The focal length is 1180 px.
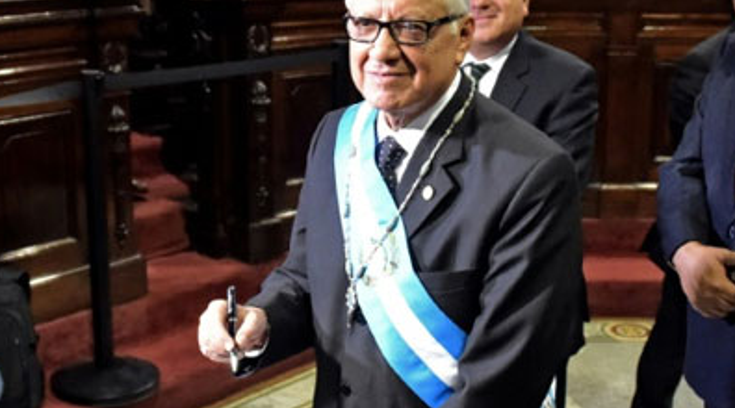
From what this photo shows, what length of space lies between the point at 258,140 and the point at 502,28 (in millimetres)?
1781

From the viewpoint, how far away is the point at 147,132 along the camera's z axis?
204 inches

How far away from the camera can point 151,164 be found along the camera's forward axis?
16.5 feet

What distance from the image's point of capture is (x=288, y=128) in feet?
14.6

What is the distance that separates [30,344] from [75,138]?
0.80 metres

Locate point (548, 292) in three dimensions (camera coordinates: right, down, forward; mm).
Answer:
(241, 118, 1567)

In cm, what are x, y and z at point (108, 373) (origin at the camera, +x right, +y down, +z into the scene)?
(-78, 51, 354)

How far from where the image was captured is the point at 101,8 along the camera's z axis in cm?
377

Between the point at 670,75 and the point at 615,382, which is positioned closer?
the point at 615,382

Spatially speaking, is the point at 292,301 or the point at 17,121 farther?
the point at 17,121

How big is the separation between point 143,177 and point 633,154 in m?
2.07

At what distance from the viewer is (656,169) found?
4991mm

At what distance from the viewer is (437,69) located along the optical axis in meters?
1.64

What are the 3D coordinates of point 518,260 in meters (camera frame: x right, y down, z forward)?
(0.20, 0.07, 1.55)

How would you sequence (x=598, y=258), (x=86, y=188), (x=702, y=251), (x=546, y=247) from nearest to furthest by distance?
(x=546, y=247) < (x=702, y=251) < (x=86, y=188) < (x=598, y=258)

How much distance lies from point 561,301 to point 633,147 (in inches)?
139

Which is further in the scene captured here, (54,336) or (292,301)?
(54,336)

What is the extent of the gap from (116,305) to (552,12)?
224cm

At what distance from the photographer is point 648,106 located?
16.4ft

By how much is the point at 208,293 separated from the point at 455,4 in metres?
2.69

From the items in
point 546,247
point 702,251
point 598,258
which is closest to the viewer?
point 546,247

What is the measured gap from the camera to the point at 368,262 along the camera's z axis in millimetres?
1650

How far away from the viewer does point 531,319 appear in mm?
1552
